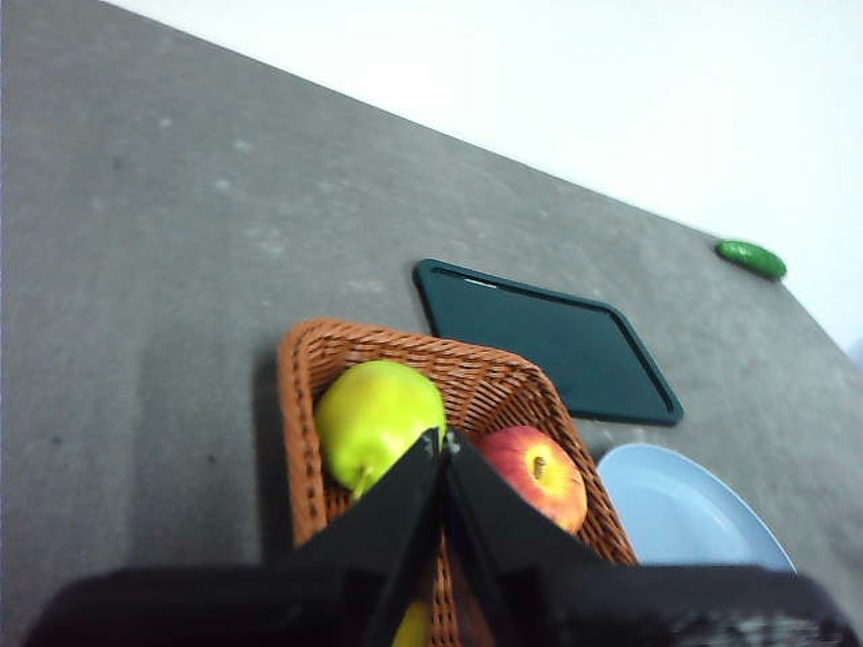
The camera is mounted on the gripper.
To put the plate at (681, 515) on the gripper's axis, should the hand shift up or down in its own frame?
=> down
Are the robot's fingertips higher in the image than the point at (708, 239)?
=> no
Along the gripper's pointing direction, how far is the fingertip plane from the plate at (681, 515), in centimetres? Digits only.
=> 29.4
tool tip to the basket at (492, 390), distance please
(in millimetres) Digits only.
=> 295
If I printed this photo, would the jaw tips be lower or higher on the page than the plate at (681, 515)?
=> higher
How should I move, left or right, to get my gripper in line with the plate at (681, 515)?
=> right
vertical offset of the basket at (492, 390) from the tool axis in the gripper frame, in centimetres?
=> 12.0 down
